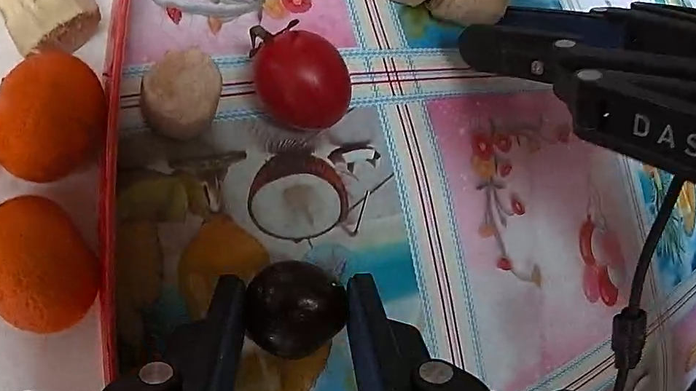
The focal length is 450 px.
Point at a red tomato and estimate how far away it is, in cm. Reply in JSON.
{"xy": [298, 69], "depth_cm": 13.1}
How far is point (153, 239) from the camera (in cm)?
13.3
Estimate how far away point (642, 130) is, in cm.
8.3
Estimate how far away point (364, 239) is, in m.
0.15
